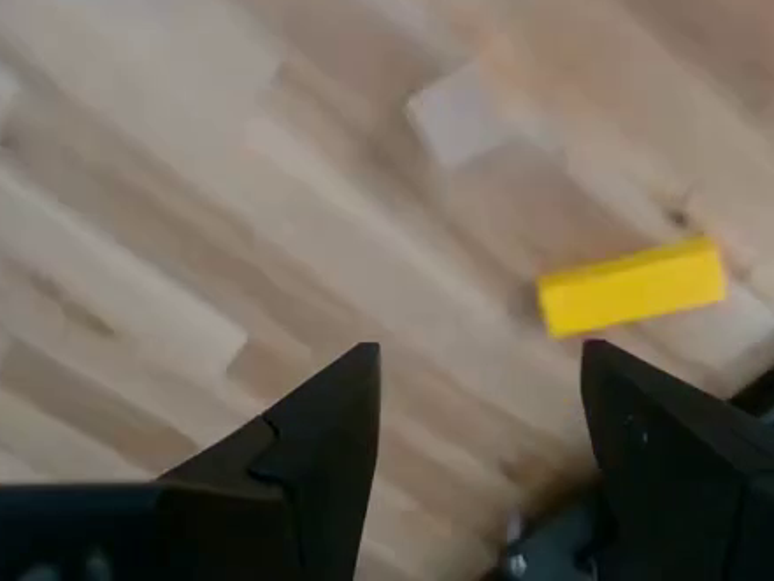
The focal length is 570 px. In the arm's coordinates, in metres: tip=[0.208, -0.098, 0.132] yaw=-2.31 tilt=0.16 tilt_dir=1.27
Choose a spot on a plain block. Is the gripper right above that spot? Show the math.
Plain block: at (464, 120)
Going straight down, the gripper lands at: (510, 169)
Error right in the picture ≈ -0.020 m
Error up in the picture ≈ 0.020 m
Picture right, in the arm's axes = (cos(yaw), sin(yaw)) = (cos(-2.31), sin(-2.31)) = (-0.674, -0.739)
Picture up, in the arm's axes = (-sin(yaw), cos(yaw)) = (0.739, -0.674)
Move = error right × picture right + error up × picture up = -0.020 × (-0.674, -0.739) + 0.020 × (0.739, -0.674) = (0.028, 0.001) m
New position = tip + move = (0.208, -0.098) + (0.028, 0.001) = (0.236, -0.097) m
Distance to move = √(0.028² + 0.001²) = 0.028 m
Lined up (within 0.02 m)? 0.028 ≥ 0.02, so no
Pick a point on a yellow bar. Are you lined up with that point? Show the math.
Yellow bar: at (632, 286)
Going straight down, the gripper lands at: (510, 169)
Error right in the picture ≈ 0.055 m
Error up in the picture ≈ -0.045 m
Picture right, in the arm's axes = (cos(yaw), sin(yaw)) = (cos(-2.31), sin(-2.31)) = (-0.674, -0.739)
Picture up, in the arm's axes = (-sin(yaw), cos(yaw)) = (0.739, -0.674)
Move = error right × picture right + error up × picture up = 0.055 × (-0.674, -0.739) + (-0.045) × (0.739, -0.674) = (-0.070, -0.010) m
New position = tip + move = (0.208, -0.098) + (-0.070, -0.010) = (0.138, -0.108) m
Distance to move = √((-0.070)² + (-0.010)²) = 0.071 m
Lined up (within 0.02 m)? 0.071 ≥ 0.02, so no
